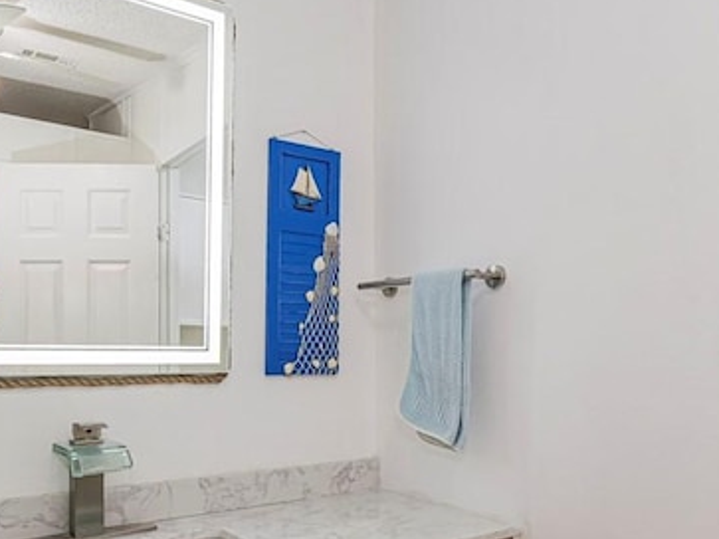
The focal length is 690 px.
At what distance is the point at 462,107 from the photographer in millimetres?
1643

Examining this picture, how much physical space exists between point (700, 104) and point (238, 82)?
3.43 ft

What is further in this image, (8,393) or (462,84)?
(462,84)

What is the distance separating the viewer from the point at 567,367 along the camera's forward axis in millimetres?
1318

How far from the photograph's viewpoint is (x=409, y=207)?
180 cm

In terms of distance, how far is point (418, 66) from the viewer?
1802 mm

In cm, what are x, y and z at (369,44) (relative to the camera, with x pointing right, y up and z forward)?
(3, 61, 199)

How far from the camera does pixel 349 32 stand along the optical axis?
77.1 inches

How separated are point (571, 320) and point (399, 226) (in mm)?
624

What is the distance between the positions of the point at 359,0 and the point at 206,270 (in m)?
0.88

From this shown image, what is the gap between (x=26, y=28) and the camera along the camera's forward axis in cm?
152

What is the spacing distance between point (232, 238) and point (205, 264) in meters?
0.09

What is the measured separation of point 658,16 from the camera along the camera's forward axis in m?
1.24

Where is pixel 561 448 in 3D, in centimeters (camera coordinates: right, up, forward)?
(40, -35, 131)

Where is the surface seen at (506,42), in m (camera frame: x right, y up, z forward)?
(0.32, 0.48, 1.54)

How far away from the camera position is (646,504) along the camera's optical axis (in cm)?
116

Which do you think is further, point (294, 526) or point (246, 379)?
point (246, 379)

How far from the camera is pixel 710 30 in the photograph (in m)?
1.16

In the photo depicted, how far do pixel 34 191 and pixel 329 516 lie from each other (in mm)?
915

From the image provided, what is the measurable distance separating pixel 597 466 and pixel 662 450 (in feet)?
0.45
